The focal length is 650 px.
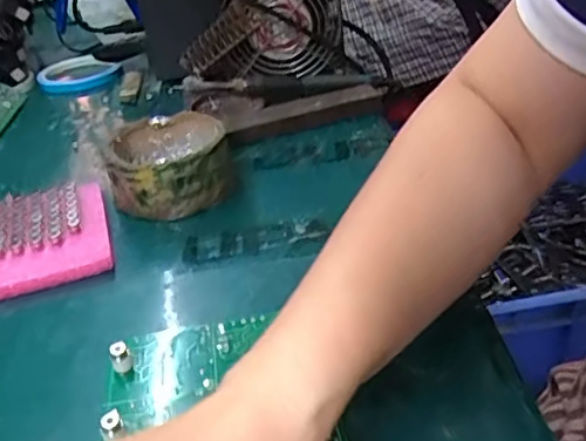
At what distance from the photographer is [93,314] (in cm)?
38.9

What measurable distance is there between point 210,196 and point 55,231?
0.350 feet

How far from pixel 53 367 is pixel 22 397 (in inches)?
0.88

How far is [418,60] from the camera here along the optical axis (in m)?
1.156

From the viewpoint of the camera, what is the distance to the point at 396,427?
29.2 cm

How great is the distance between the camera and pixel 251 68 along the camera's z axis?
2.048ft

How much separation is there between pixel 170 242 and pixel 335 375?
239 millimetres

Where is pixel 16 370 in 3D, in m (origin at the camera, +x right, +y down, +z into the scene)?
(-0.152, 0.082, 0.359)

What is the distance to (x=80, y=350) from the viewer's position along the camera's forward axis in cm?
36.7

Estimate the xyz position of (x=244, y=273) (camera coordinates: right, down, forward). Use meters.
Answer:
(-0.031, 0.034, 0.410)

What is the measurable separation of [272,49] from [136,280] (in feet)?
0.996

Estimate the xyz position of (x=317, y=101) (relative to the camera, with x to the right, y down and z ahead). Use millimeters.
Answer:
(21, -105, 576)

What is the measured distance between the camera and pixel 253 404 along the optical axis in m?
0.223

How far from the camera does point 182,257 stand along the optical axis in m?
0.424

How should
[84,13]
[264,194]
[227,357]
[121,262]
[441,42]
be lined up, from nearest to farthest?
[227,357] < [121,262] < [264,194] < [84,13] < [441,42]

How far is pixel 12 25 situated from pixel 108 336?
0.468 meters

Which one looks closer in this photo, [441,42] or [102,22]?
[102,22]

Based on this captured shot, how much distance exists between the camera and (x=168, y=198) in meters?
0.456

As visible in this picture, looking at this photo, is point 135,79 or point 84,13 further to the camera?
point 84,13

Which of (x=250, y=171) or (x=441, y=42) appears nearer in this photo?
(x=250, y=171)

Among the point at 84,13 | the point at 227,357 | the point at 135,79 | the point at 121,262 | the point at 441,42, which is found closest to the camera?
the point at 227,357

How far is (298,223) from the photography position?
445mm

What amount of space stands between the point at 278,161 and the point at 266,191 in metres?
0.049
